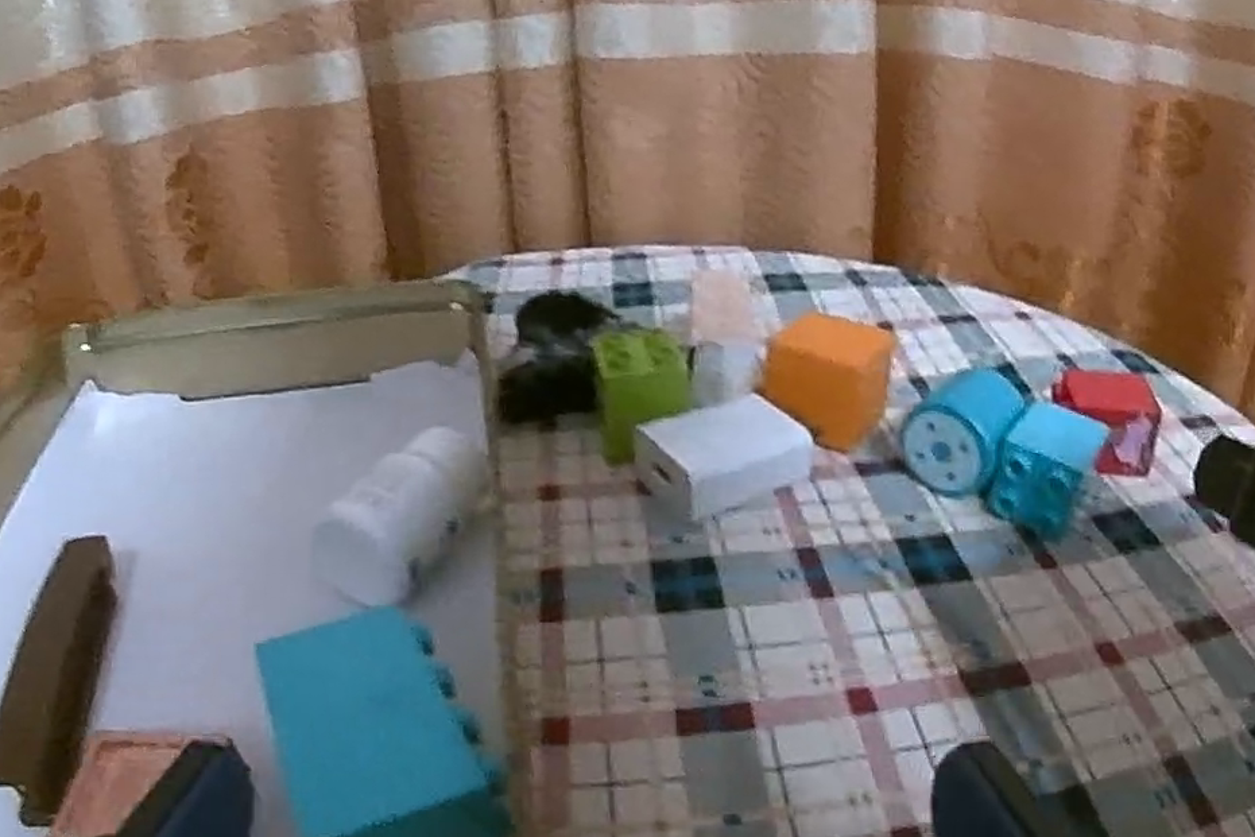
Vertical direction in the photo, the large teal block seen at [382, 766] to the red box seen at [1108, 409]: up.
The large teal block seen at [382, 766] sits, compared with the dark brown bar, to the right in the photo.
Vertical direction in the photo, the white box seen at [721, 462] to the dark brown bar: down.
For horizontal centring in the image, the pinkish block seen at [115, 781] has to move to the right.
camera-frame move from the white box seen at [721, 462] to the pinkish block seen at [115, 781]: 156 mm left, 80 mm down and 105 mm back
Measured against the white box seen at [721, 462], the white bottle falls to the left in the image.
